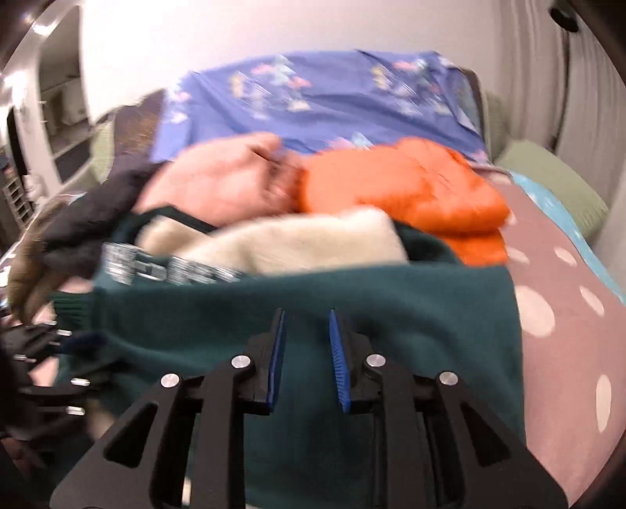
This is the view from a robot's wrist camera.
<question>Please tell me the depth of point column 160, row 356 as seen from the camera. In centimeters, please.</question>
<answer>13.4cm.</answer>
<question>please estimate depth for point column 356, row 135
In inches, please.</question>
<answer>Depth: 32.6in.</answer>
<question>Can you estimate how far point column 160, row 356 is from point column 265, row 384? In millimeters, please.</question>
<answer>Somewhere around 115mm.</answer>
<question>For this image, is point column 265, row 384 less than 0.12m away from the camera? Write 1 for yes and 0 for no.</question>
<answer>1</answer>
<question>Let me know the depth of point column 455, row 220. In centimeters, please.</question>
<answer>That's 21.2cm.</answer>
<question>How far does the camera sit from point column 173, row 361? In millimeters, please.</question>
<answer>It's 130mm away.</answer>
